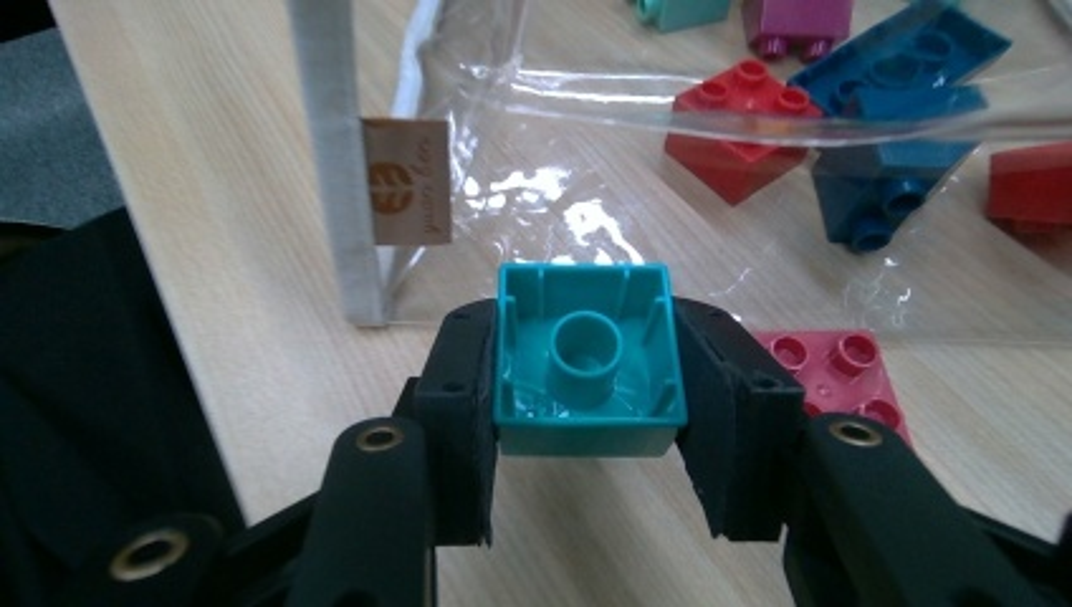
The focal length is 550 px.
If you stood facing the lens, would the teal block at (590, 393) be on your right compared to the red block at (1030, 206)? yes
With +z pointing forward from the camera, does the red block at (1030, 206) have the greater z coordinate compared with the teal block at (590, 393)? yes
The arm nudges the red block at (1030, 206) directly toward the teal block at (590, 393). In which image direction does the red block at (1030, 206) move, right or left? left
